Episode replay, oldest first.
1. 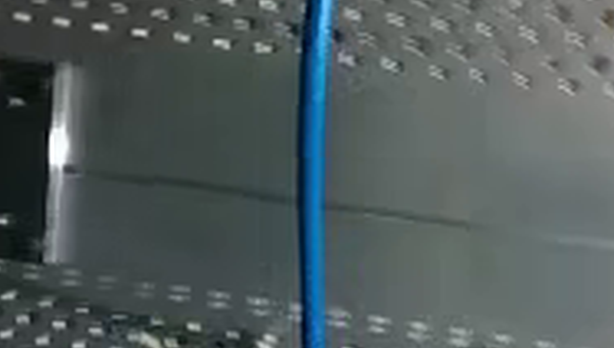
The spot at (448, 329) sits 18.5 inches from the camera.
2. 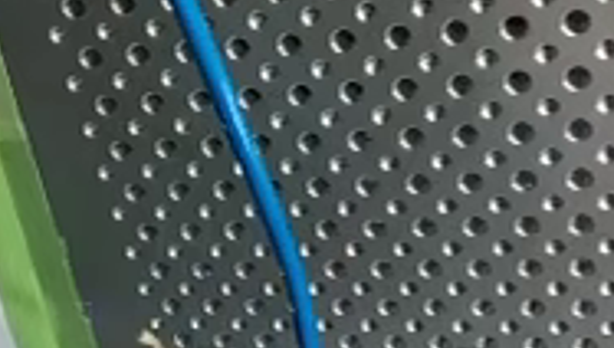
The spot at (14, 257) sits 17.9 inches from the camera.
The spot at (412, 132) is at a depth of 14.8 inches.
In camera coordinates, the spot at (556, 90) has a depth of 13.8 inches.
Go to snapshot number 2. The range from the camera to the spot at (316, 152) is 15.2 inches.
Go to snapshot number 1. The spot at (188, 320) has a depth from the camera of 19.4 inches.
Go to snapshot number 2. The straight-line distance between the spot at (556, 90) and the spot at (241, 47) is 4.6 inches.
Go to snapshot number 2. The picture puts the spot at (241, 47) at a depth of 14.8 inches.
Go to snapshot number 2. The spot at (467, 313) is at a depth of 16.1 inches.
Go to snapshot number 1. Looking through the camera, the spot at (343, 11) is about 18.1 inches away.
